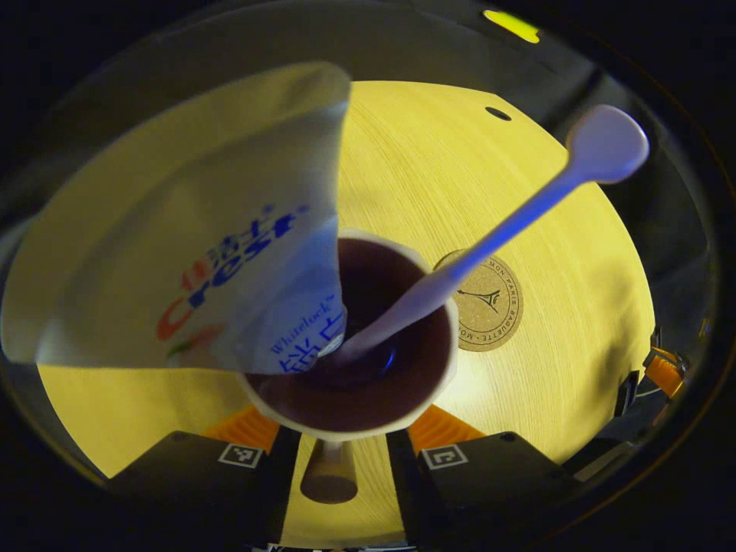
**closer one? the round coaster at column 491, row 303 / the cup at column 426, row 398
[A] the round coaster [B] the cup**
B

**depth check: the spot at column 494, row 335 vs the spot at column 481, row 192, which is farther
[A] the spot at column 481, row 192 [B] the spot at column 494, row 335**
A

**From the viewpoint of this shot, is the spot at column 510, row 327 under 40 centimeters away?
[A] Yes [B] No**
A

